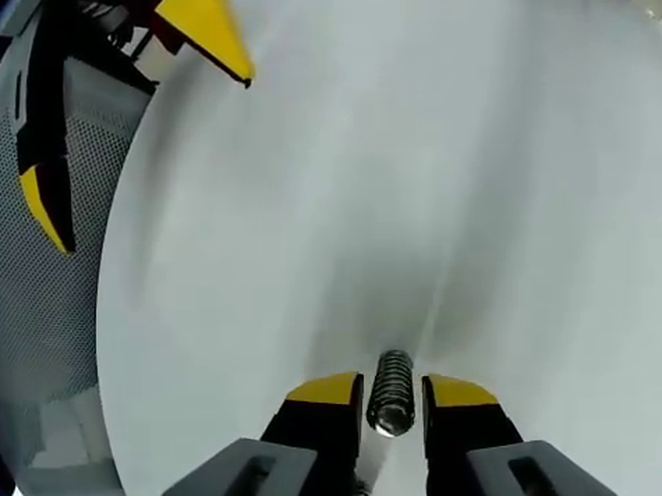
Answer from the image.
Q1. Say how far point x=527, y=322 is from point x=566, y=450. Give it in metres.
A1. Approx. 0.10 m.

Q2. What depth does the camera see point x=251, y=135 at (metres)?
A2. Approx. 0.16 m.

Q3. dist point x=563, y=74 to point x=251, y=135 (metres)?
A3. Approx. 0.20 m.

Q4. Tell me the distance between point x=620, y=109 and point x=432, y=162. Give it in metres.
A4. Approx. 0.15 m.

